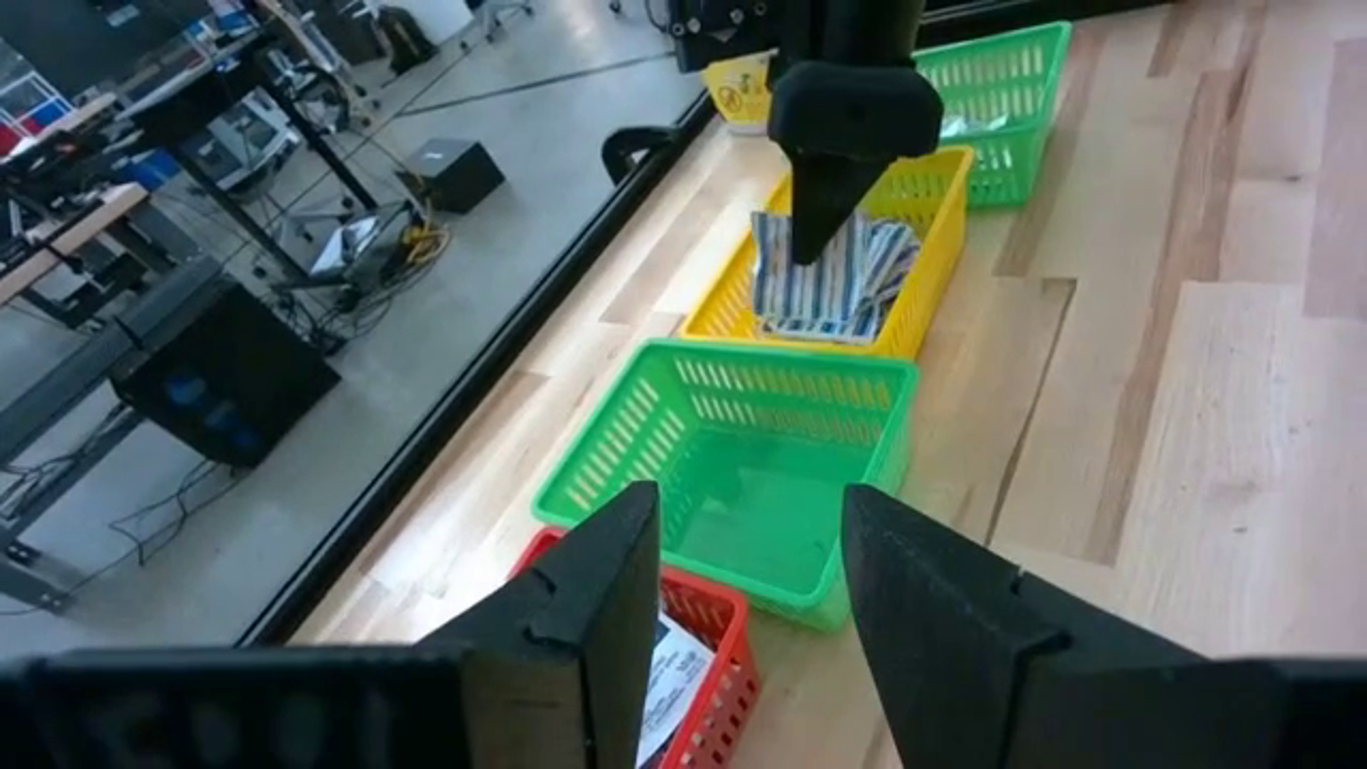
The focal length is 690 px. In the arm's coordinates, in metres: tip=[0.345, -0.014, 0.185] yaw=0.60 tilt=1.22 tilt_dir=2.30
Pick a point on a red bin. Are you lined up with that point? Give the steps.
Red bin: at (695, 663)
Spot straight below the gripper: below the image
Offset right in the image ≈ -0.058 m
Offset up in the image ≈ 0.052 m
Image right, in the arm's axes = (cos(yaw), sin(yaw)) = (cos(0.60), sin(0.60)) = (0.825, 0.565)
Image up, in the arm's axes = (-sin(yaw), cos(yaw)) = (-0.565, 0.825)
Move = offset right × image right + offset up × image up = -0.058 × (0.825, 0.565) + 0.052 × (-0.565, 0.825) = (-0.077, 0.010) m
Target = tip + move = (0.345, -0.014) + (-0.077, 0.010) = (0.268, -0.004) m
Length of the move = √((-0.077)² + 0.010²) = 0.078 m
Lined up (within 0.02 m)? 0.078 ≥ 0.02, so no
